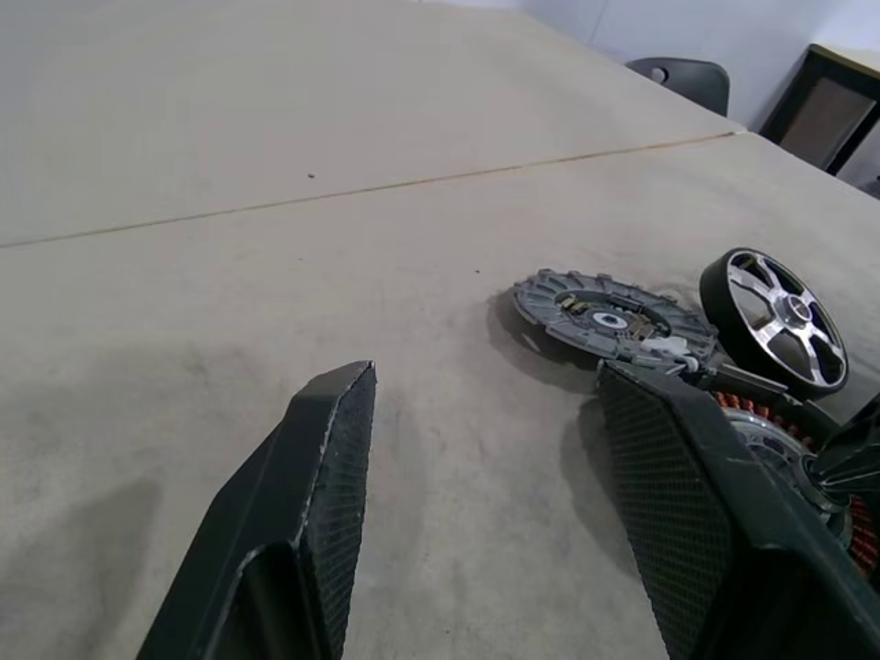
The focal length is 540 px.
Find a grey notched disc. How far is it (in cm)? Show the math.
Position in the image: (612, 319)
Endpoints: (516, 284), (711, 355)
Size in pixels = √((711 - 516)² + (355 - 284)²) = 208 px
True size ≈ 8.4 cm
Distance from the camera = focal length × true size / size in pixels = 540 × 8.4 / 208 = 21.8 cm
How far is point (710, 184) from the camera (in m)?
0.441
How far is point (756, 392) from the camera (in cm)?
20.3
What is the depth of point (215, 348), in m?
0.186
